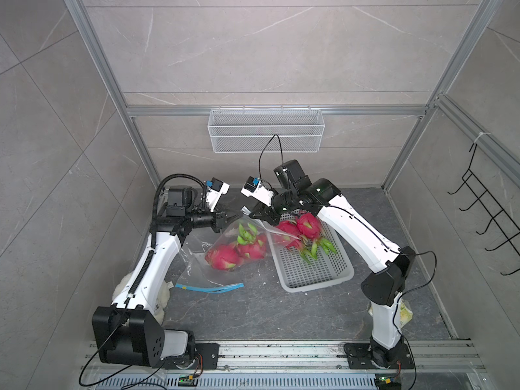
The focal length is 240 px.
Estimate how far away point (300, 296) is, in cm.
87.6
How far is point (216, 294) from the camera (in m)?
0.874
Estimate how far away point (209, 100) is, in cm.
91.8
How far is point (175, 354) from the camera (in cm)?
60.4
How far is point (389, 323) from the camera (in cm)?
58.0
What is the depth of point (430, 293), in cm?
93.2
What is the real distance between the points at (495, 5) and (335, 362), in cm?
115.8
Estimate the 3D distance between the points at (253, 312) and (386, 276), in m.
0.521
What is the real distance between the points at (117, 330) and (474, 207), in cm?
104.2
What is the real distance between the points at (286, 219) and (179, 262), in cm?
46.5
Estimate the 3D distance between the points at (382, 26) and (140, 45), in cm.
77.6
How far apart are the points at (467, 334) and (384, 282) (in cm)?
61.0
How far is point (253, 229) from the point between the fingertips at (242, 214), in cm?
9.1
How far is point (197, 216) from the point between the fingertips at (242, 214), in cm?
14.6
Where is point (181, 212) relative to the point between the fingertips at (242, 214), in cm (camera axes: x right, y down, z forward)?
-14.6, -0.9, -12.7
